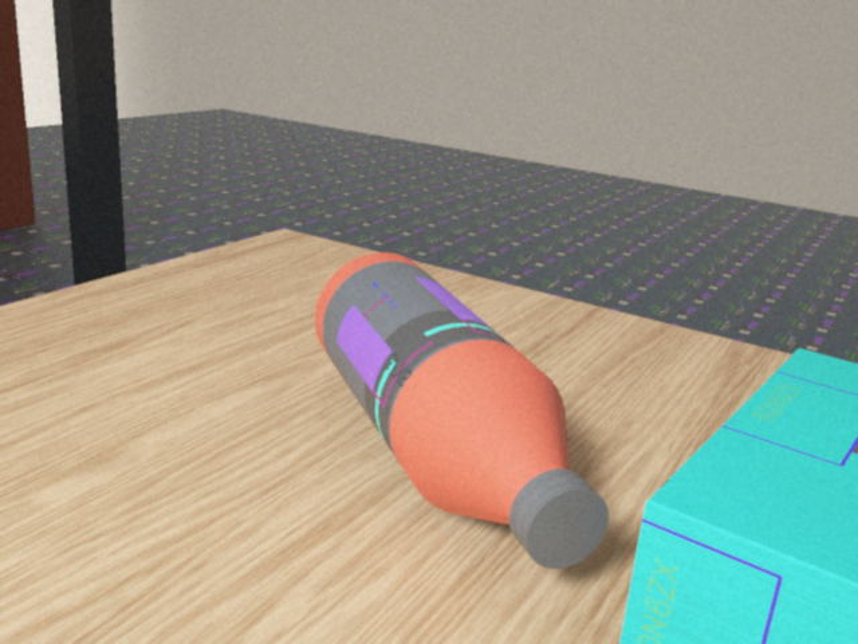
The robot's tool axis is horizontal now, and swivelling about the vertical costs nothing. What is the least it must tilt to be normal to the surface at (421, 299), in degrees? 83
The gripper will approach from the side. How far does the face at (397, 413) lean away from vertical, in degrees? 13
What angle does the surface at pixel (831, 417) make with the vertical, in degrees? 90
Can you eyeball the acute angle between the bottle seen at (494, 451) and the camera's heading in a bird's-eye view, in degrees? 23
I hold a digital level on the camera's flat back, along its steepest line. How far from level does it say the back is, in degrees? 69
